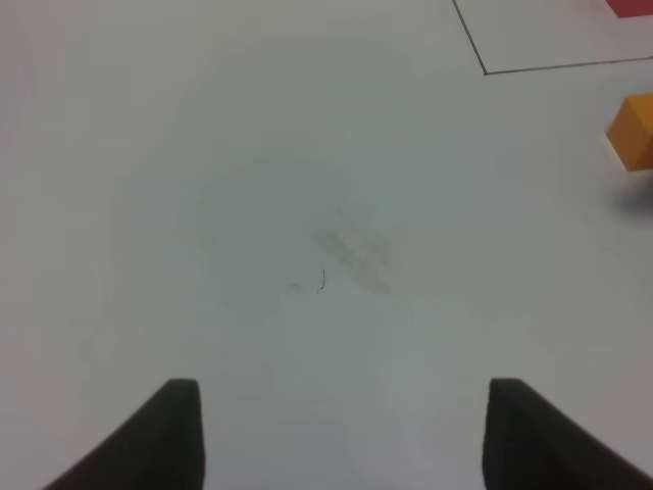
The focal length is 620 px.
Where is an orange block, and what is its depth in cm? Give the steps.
Position in the image: (635, 130)
Endpoints: (629, 96), (629, 170)
Span in the image = 170 − 96 = 74 px
Physical span ≈ 5.0 cm
Depth = focal length × physical span / span in the image = 620 × 5.0 / 74 = 41.9 cm
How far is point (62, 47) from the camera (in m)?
0.515
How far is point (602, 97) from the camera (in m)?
0.469
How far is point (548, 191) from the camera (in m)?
0.419
